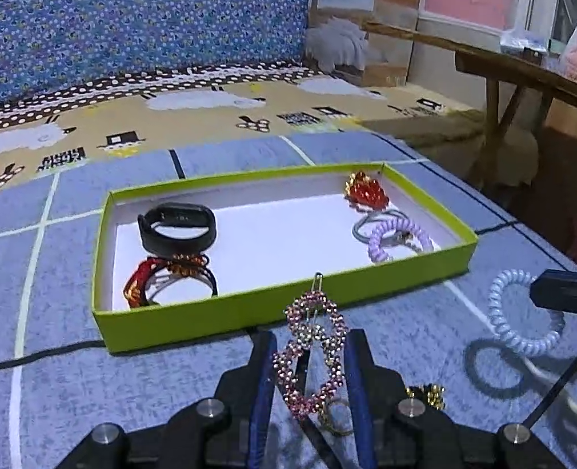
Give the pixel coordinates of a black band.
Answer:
(180, 228)

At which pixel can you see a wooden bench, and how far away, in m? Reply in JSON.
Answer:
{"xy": [571, 85], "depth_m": 0.342}

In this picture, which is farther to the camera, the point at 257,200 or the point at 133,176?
the point at 133,176

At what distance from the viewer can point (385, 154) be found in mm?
471

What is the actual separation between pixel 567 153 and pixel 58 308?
1447 millimetres

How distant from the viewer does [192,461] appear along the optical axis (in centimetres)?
5.7

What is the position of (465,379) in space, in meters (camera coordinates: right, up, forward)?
(0.107, -0.088, 0.182)

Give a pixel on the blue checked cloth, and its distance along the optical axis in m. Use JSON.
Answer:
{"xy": [57, 400], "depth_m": 0.149}

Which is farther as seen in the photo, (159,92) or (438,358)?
(159,92)

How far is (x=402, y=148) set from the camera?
501 millimetres

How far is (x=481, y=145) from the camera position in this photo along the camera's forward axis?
853 millimetres

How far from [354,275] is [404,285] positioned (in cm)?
5.2

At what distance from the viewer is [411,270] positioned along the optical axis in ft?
0.774

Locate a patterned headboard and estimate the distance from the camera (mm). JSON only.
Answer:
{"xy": [131, 0], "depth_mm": 1017}

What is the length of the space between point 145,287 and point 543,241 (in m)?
0.398

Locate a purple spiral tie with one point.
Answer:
(397, 240)

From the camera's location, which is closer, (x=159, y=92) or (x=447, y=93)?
(x=159, y=92)

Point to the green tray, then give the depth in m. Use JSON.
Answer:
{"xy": [177, 328], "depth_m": 0.187}

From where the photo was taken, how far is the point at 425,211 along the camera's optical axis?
31.3 centimetres

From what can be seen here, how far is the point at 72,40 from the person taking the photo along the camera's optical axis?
97.9cm

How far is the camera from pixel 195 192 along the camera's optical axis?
30.9 cm

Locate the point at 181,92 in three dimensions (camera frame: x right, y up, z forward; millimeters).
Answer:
(-353, 463, 1049)

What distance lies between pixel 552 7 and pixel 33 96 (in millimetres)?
2032
